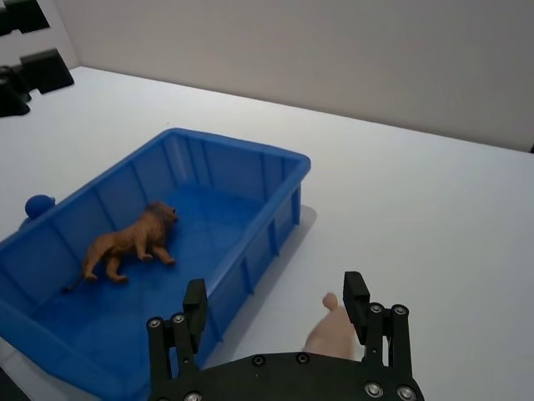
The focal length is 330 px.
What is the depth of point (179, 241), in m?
0.33
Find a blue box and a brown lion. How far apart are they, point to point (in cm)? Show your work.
Blue box: at (232, 190), depth ≈ 37.9 cm
Brown lion: at (147, 233), depth ≈ 30.4 cm
Offset in the image plane ≈ 8.3 cm
Depth offset = 37.9 - 30.4 = 7.5 cm
Distance = sqrt(offset in the image plane^2 + depth offset^2) = sqrt(8.3^2 + 7.5^2) = 11.2 cm
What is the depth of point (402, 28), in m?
0.41
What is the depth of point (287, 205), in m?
0.31
